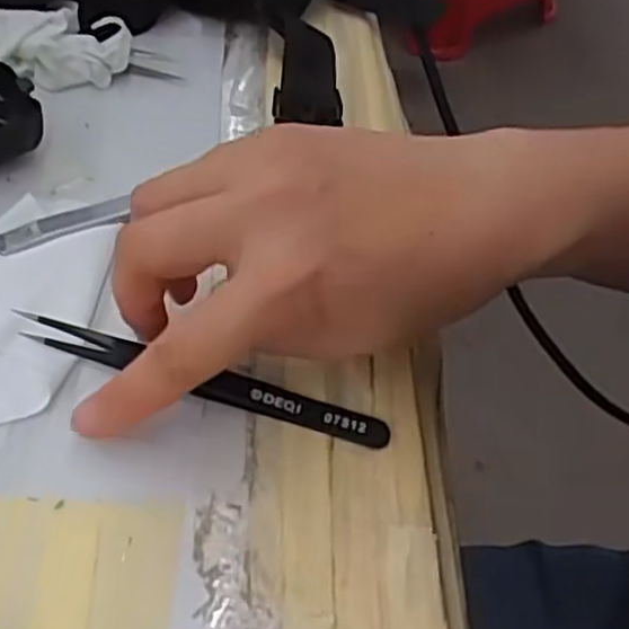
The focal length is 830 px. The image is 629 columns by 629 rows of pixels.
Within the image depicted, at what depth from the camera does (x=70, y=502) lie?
0.823ft

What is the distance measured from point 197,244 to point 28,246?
0.10m

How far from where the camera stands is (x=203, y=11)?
0.43 metres

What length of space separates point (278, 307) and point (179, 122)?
17.4cm

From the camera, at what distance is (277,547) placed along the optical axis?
0.25 meters

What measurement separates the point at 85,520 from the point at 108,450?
0.079 ft

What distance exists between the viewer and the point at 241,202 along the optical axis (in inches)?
9.38

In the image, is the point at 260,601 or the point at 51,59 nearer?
the point at 260,601

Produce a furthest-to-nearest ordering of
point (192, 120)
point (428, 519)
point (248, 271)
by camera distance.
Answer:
point (192, 120)
point (428, 519)
point (248, 271)

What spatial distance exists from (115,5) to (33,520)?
0.27 metres

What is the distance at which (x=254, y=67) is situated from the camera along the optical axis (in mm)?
408

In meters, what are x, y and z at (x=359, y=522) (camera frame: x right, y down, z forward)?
(0.013, 0.064, 0.255)

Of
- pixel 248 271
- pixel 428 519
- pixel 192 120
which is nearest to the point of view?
pixel 248 271

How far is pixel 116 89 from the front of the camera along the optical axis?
0.39 metres

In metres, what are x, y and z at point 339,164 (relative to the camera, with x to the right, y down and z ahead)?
(0.007, -0.043, 0.241)

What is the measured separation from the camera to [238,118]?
0.38 meters

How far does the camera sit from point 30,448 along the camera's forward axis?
26.1cm

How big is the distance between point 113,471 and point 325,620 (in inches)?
3.13

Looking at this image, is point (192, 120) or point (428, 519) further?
point (192, 120)

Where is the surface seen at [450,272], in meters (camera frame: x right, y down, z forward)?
(0.040, -0.013, 0.254)

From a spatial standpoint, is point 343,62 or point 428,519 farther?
point 343,62

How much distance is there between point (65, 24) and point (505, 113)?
6.314ft

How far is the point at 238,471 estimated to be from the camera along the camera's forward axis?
0.26 metres
